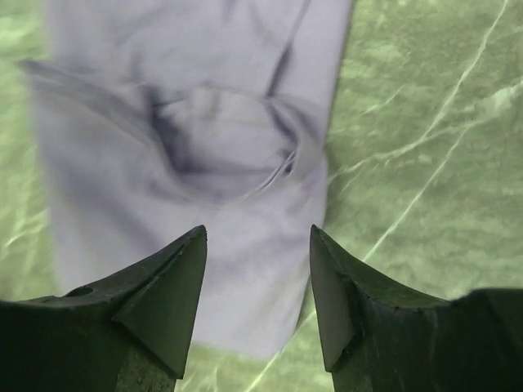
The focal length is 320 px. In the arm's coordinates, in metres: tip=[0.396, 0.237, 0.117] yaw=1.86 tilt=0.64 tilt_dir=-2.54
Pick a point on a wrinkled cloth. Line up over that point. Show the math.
Wrinkled cloth: at (181, 110)
Going straight down, the gripper lands at: (291, 186)
Gap right in the picture ≈ -0.086 m
Gap up in the picture ≈ 0.054 m
Picture right, in the arm's axes = (cos(yaw), sin(yaw)) = (cos(1.86), sin(1.86)) = (-0.285, 0.958)
Picture up, in the arm's axes = (-sin(yaw), cos(yaw)) = (-0.958, -0.285)
Move = gap right * picture right + gap up * picture up = -0.086 * (-0.285, 0.958) + 0.054 * (-0.958, -0.285) = (-0.027, -0.098) m
Target = tip + move = (0.396, 0.237) + (-0.027, -0.098) = (0.369, 0.139) m
Length of the move = sqrt((-0.027)^2 + (-0.098)^2) = 0.102 m
Lined up before moving (within 0.02 m)? 0.102 >= 0.02, so no
